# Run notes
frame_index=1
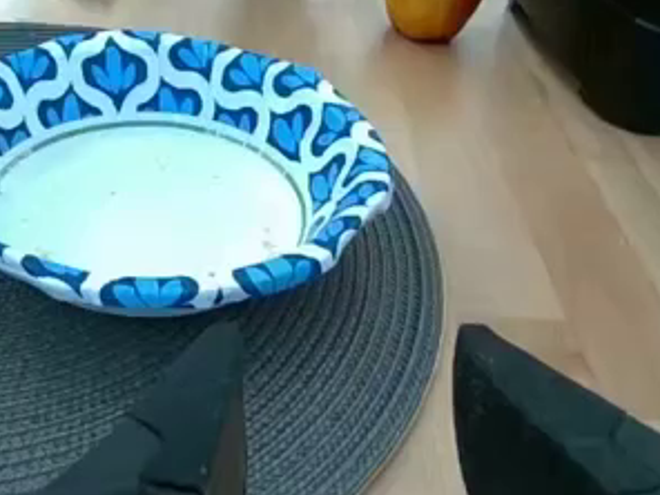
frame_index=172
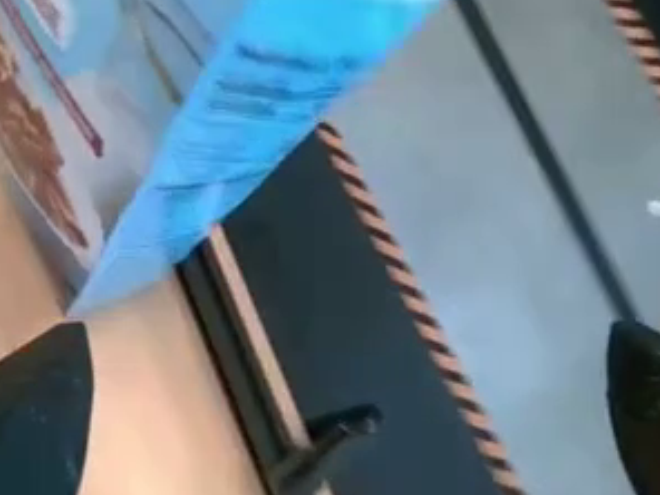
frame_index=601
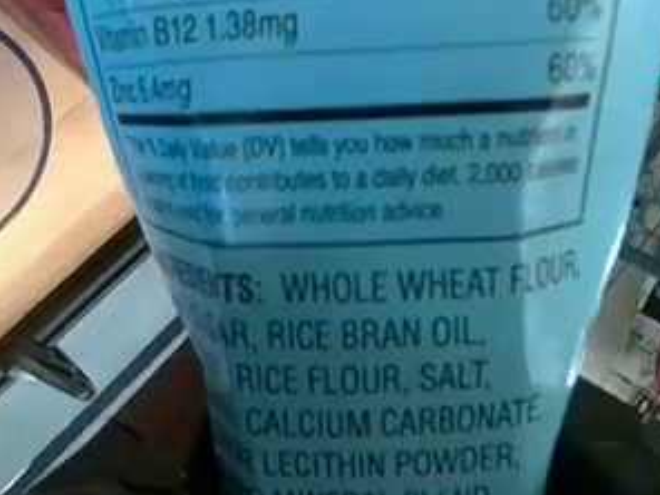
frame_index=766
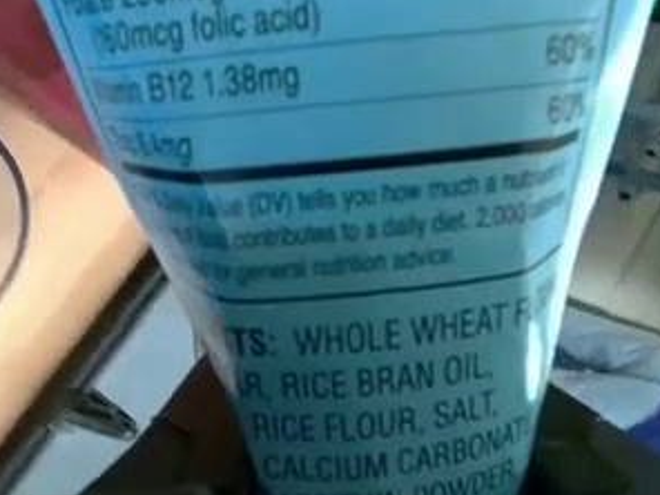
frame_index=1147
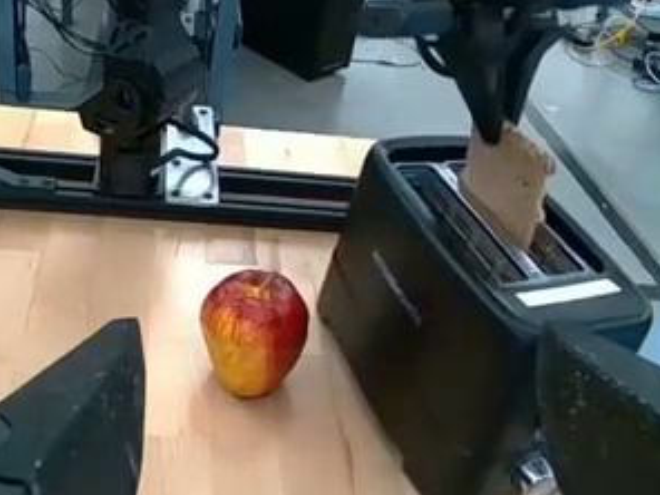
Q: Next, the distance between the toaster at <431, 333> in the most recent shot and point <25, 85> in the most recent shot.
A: approx. 195.3 cm
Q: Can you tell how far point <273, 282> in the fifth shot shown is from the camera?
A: approx. 50.9 cm
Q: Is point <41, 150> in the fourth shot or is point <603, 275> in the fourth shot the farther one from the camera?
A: point <603, 275> in the fourth shot
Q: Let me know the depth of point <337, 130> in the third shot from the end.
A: approx. 6.1 cm
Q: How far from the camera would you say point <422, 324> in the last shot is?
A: approx. 48.9 cm
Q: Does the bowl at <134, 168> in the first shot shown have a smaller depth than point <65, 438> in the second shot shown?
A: no
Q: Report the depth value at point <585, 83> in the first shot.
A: approx. 47.9 cm
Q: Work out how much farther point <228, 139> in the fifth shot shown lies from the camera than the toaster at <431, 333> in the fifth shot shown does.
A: approx. 32.6 cm
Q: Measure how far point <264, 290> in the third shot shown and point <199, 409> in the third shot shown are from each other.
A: approx. 1.9 cm
